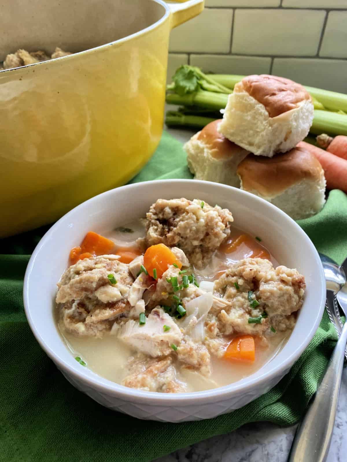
Question: The carrot chunk at pixel <159, 260>: less than 0.5 metres from camera? Reply YES or NO.
Answer: YES

Question: Compute the depth of the dinner roll at pixel <267, 114> in camera coordinates. Roughly is fine.
Answer: 0.45 metres

Question: what's the real distance the dinner roll at pixel <267, 114> to the carrot chunk at pixel <159, 260>
Roughly is fine.
Answer: 0.15 metres

Question: How far does the camera sit from pixel <164, 370>? Roughly is fine.
Answer: 0.33 metres

Question: Tell me the distance from the viewpoint to pixel <243, 95>. Roughly is fine.
Answer: 0.47 metres

Question: Using depth, how far is pixel <164, 370> from pixel <247, 93>? Roughly is fine.
Answer: 0.22 metres

Question: How far off is pixel <247, 93> from whoever took this picture? Roughly is fine.
Answer: 0.47 metres

